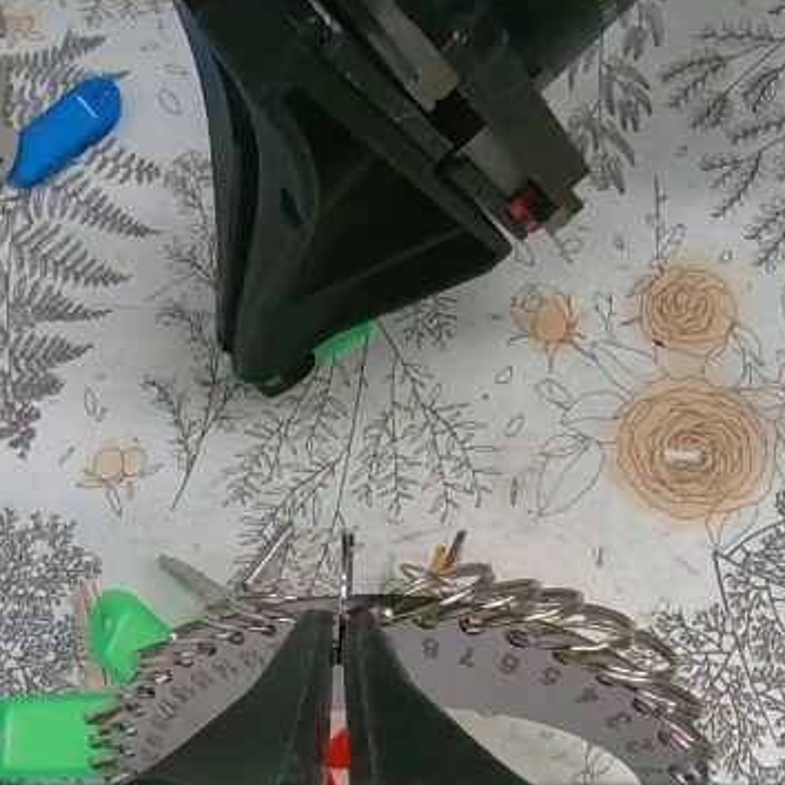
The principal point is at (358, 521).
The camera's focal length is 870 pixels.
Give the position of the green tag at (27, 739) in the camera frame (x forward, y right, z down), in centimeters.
(23.1, -8.8, 5.9)

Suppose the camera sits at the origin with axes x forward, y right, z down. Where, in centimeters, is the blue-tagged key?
(28.5, -9.1, -13.3)

